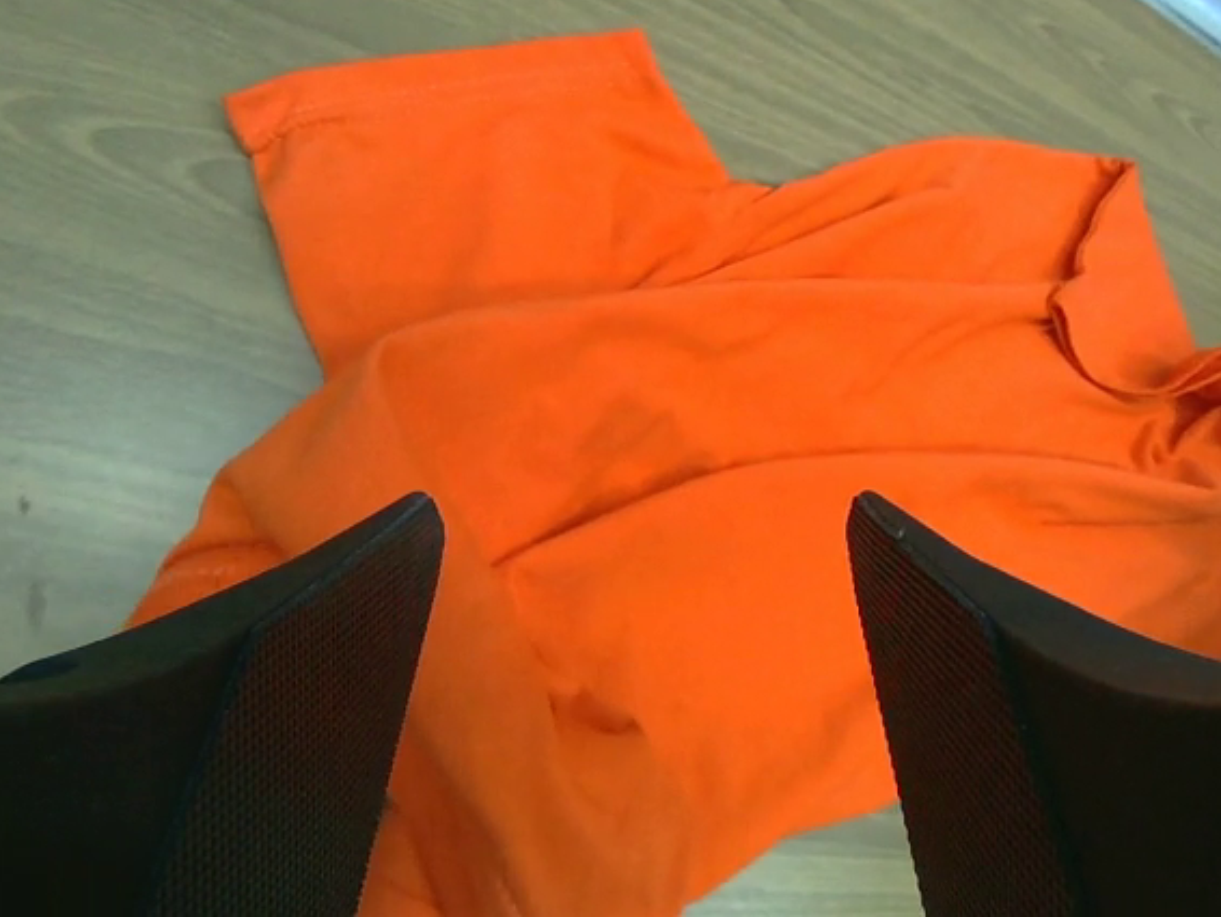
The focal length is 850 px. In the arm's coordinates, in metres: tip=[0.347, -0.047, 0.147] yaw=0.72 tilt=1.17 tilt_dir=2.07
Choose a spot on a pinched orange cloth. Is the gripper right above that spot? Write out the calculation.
Pinched orange cloth: pixel (641, 365)
Spot straight below the gripper: (485, 545)
Error right in the image: about 0.055 m
Error up in the image: about 0.064 m
Image right, in the arm's axes = (cos(yaw), sin(yaw)) = (cos(0.72), sin(0.72)) = (0.752, 0.659)
Image up, in the arm's axes = (-sin(yaw), cos(yaw)) = (-0.659, 0.752)
Move = error right * image right + error up * image up = 0.055 * (0.752, 0.659) + 0.064 * (-0.659, 0.752) = (-0.001, 0.084) m
Target = tip + move = (0.347, -0.047) + (-0.001, 0.084) = (0.346, 0.037) m
Length of the move = sqrt((-0.001)^2 + 0.084^2) = 0.084 m
Lined up (within 0.02 m)? 0.084 >= 0.02, so no
